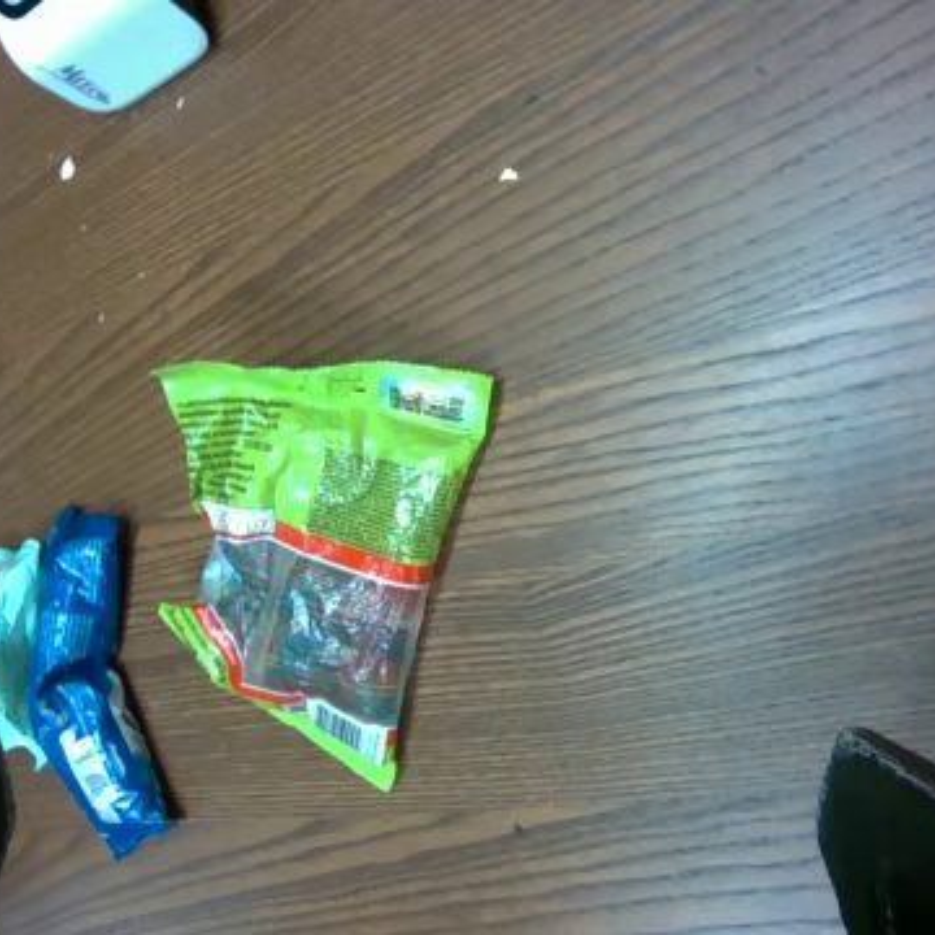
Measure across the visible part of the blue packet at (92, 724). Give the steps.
Real span ≈ 18.9 cm
Edges: (59, 517), (114, 855)
Span in the image = √((114 - 59)² + (855 - 517)²) = 342 px
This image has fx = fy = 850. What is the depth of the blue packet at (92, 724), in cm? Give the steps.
Distance from the camera = focal length × real span / span in the image = 850 × 18.9 / 342 = 47.0 cm
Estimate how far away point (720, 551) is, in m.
0.305
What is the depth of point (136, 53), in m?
0.407
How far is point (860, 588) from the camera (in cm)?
28.2
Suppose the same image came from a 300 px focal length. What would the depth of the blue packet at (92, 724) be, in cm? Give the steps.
Distance from the camera = focal length × real span / span in the image = 300 × 18.9 / 342 = 16.6 cm
